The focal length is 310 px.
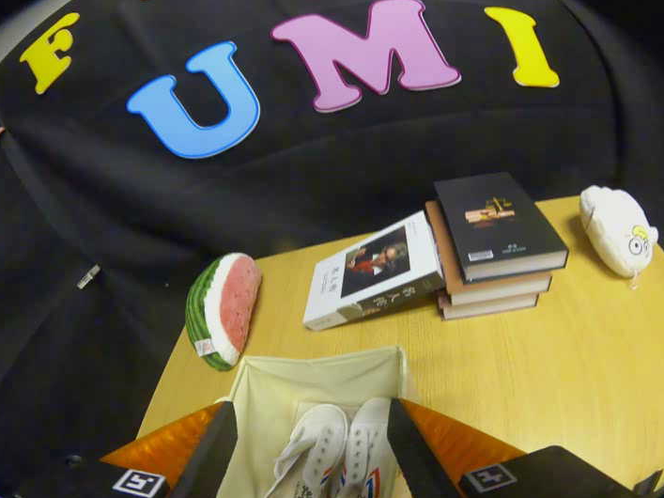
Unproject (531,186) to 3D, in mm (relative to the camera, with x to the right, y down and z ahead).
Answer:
(584, -232, 757)

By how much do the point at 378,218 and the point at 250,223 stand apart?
1.198 feet

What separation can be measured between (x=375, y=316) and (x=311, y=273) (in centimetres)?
24.2

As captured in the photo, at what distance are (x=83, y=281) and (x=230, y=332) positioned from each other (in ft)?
2.461

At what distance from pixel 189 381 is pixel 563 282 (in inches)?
31.98

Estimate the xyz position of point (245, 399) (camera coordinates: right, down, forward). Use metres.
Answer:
(-0.101, 0.201, 0.310)

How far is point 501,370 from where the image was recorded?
37.1cm

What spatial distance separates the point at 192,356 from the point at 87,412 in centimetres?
56.0

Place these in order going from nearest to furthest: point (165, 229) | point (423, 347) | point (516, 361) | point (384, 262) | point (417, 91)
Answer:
point (516, 361)
point (423, 347)
point (384, 262)
point (417, 91)
point (165, 229)

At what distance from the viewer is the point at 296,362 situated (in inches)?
12.41

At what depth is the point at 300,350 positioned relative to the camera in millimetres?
541

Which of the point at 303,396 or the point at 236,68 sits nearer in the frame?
the point at 303,396

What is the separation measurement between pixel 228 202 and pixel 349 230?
355 millimetres

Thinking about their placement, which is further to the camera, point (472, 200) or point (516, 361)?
point (472, 200)

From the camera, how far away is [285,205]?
0.836m

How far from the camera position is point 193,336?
0.560m

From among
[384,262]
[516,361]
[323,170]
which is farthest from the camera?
[323,170]

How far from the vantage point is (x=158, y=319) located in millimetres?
1034

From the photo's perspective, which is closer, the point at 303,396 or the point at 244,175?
the point at 303,396

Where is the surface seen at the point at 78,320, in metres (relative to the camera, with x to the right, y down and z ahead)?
(-0.875, 0.249, 0.769)

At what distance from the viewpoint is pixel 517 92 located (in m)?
0.589

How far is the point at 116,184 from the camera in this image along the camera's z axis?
2.471 feet

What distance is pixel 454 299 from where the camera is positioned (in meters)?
0.449
